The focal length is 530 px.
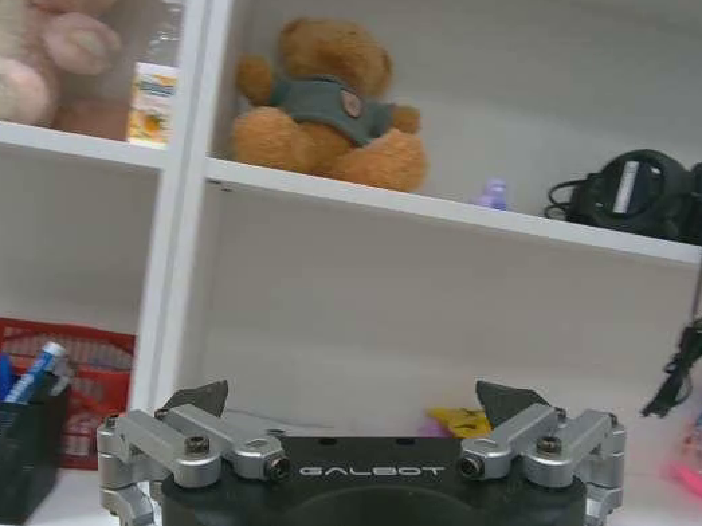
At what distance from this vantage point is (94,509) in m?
0.48

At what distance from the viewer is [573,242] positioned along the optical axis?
53.5 cm

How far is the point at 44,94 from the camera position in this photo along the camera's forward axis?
0.51 m

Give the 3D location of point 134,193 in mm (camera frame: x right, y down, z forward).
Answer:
(-285, -91, 680)

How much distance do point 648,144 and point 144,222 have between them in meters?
0.72

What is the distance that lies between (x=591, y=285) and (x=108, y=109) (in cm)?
70.2

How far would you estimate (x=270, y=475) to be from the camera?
0.12 meters

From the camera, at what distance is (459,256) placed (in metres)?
0.76

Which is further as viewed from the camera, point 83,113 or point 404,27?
point 404,27

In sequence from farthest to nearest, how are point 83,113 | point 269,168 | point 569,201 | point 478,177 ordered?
1. point 478,177
2. point 569,201
3. point 83,113
4. point 269,168

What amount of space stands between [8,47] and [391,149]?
0.41 meters

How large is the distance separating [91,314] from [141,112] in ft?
1.07

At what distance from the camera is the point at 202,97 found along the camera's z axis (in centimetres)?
46.0

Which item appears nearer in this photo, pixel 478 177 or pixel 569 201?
pixel 569 201

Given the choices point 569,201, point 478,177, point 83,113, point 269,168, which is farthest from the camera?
point 478,177

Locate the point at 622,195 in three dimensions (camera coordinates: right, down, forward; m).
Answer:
(0.295, -0.074, 0.584)

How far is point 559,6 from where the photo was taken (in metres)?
0.74

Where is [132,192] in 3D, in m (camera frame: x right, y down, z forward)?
(-0.288, -0.093, 0.680)

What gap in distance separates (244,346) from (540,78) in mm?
558

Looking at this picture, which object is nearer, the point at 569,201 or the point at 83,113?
the point at 83,113

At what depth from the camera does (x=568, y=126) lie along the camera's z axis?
762 millimetres

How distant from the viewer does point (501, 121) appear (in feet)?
2.45

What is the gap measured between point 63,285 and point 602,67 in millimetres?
801
